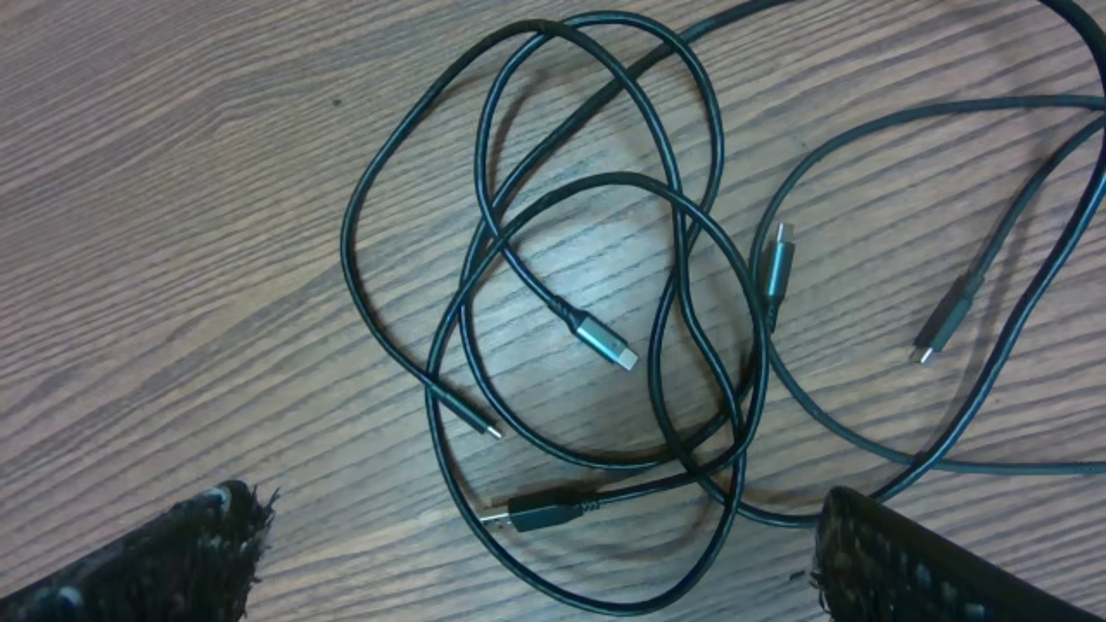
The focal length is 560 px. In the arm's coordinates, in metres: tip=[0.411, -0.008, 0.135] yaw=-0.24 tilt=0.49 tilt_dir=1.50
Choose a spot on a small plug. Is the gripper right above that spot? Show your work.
Small plug: at (954, 304)
Going straight down, the gripper lands at: (579, 407)
Error right in the picture ≈ 0.147 m
Error up in the picture ≈ 0.043 m
Picture right, in the arm's axes = (cos(yaw), sin(yaw)) = (cos(-0.24), sin(-0.24)) = (0.971, -0.238)
Picture up, in the arm's axes = (-sin(yaw), cos(yaw)) = (0.238, 0.971)
Move = error right · picture right + error up · picture up = 0.147 · (0.971, -0.238) + 0.043 · (0.238, 0.971) = (0.153, 0.007) m
New position = tip + move = (0.411, -0.008) + (0.153, 0.007) = (0.564, -0.001) m
Length of the move = √(0.153² + 0.007²) = 0.153 m
Lined up (within 0.02 m)? 0.153 ≥ 0.02, so no
